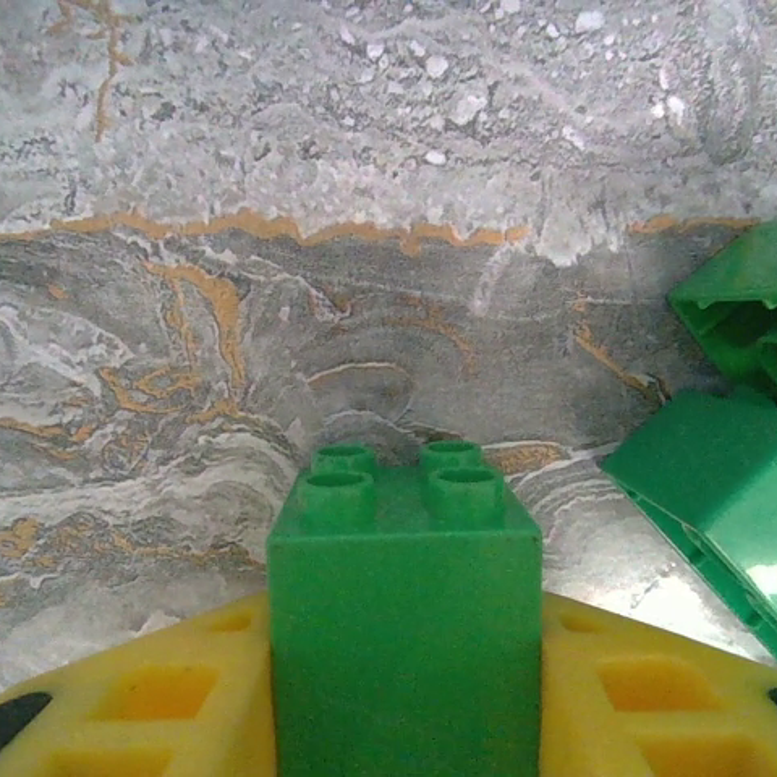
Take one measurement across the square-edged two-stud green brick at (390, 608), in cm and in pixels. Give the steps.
True span ~ 3.1 cm
Opposite edges: (272, 608), (541, 608)
Span in the image = 541 - 272 = 269 px
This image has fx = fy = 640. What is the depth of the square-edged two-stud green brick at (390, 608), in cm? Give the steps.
Distance = focal length * true span / span in the image = 640 * 3.1 / 269 = 7.4 cm
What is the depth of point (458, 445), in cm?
9.8
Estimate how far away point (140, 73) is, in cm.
9.4
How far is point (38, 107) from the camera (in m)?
0.093
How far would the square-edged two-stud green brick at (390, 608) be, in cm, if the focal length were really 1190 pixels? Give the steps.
Distance = focal length * true span / span in the image = 1190 * 3.1 / 269 = 13.7 cm
